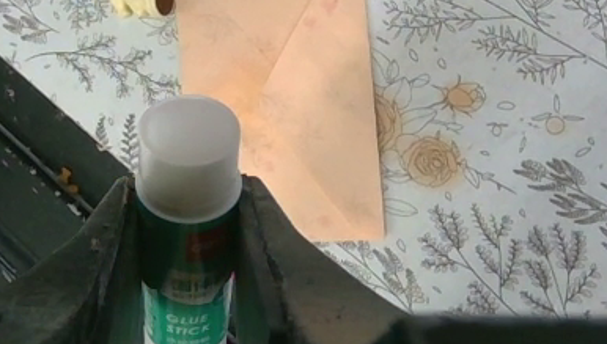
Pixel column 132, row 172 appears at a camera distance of 412 millimeters.
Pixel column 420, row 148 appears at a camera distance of 388 millimeters.
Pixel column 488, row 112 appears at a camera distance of 382 millimeters.
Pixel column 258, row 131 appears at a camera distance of 396 millimeters.
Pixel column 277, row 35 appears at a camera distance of 393 millimeters.
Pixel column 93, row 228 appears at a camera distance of 108 millimeters.
